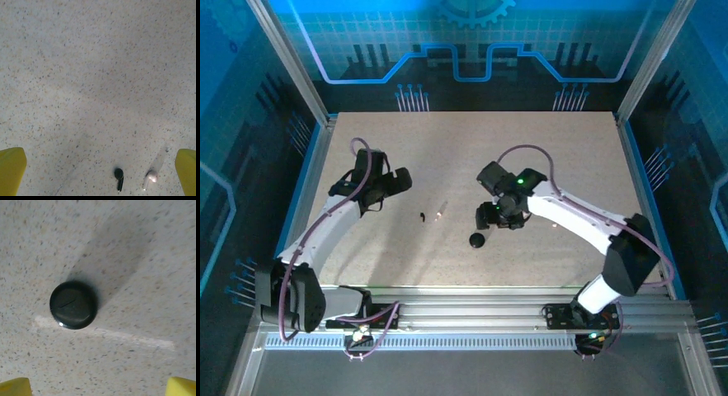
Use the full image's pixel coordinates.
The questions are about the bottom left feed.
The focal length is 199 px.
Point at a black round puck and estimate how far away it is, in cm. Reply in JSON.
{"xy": [73, 304], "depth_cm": 18.9}
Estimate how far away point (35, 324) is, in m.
0.228
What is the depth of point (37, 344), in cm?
23.6
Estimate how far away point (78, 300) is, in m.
0.188
